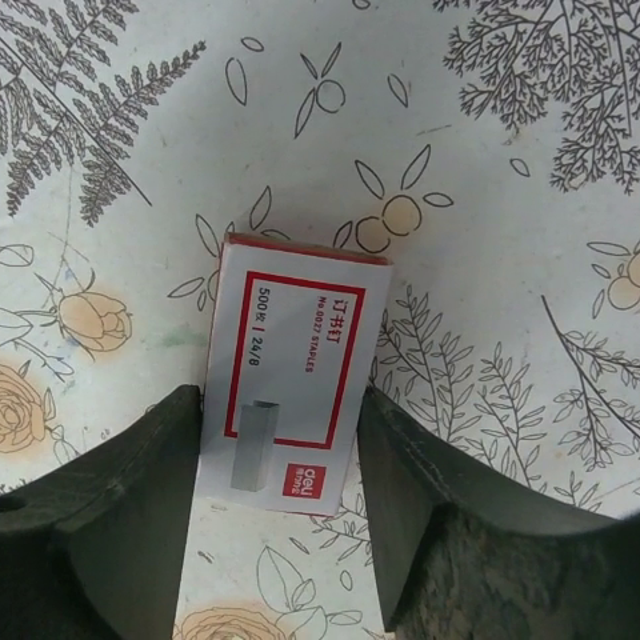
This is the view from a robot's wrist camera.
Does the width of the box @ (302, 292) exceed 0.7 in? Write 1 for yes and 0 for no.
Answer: 1
